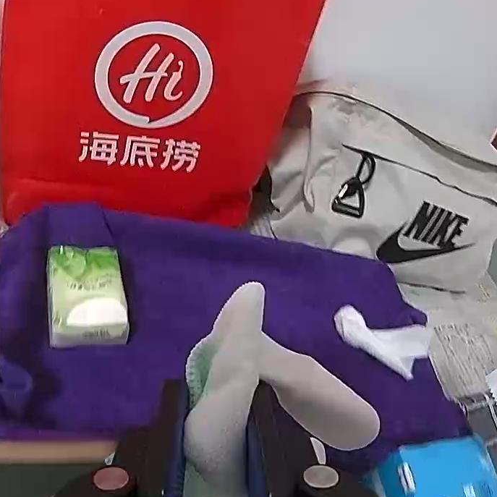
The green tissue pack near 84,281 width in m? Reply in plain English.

Probably around 0.054 meters.

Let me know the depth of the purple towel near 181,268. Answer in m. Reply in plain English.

0.383 meters from the camera.

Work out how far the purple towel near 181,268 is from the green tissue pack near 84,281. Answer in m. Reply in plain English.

That's roughly 0.100 meters.

